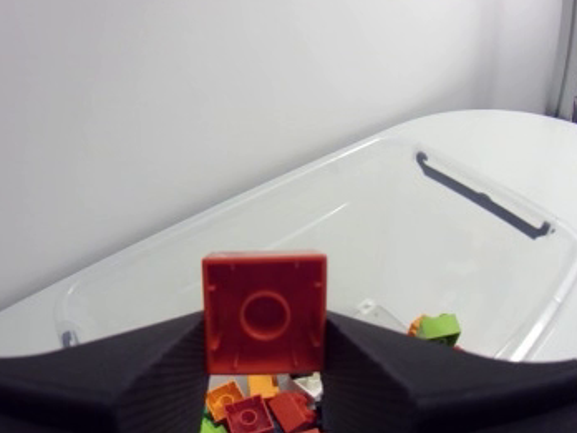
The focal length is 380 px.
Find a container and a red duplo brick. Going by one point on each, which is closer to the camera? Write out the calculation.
Container: pixel (499, 234), depth ~ 23.1 cm
Red duplo brick: pixel (266, 309), depth ~ 9.6 cm
Comparison: 9.6 < 23.1
Closer: red duplo brick
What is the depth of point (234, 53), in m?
0.458
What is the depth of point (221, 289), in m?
0.095
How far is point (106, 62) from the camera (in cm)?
37.5
